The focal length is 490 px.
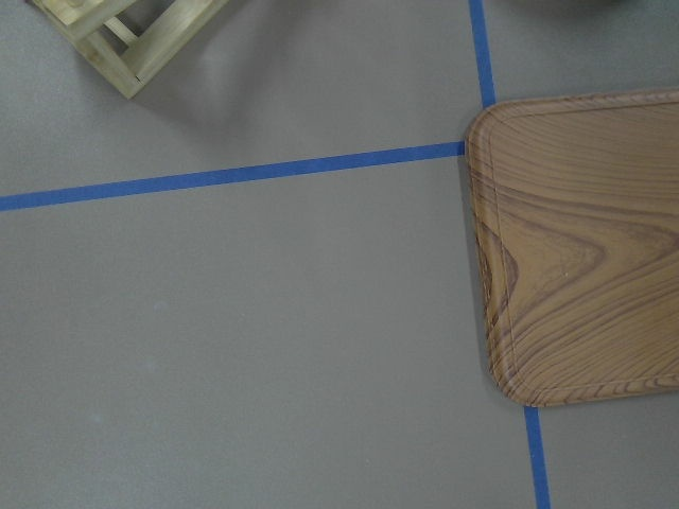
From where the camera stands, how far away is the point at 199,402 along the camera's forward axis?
0.343 m

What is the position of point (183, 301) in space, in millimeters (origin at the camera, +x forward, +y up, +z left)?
(344, -31, 109)

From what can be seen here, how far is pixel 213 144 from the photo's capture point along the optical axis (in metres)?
0.348

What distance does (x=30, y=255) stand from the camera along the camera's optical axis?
1.117 ft

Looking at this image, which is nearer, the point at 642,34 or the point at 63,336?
the point at 63,336

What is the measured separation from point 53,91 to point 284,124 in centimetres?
16.3

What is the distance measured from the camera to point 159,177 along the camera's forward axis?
0.346 metres

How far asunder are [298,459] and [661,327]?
0.270 meters

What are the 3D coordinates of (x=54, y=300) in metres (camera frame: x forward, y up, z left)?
(0.340, -0.030, 0.197)

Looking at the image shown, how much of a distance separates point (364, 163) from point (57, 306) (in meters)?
0.235

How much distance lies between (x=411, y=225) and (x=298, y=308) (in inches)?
3.90

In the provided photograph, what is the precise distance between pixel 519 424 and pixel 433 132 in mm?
218

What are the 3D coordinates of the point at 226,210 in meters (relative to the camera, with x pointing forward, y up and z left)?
(0.347, 0.033, 0.080)

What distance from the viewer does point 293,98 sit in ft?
1.152

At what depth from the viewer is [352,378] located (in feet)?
1.140

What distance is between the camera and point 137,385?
34.1 centimetres

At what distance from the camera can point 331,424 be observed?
346 millimetres

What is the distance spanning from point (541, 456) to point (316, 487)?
16.1 cm

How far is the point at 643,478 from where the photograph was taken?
0.354m
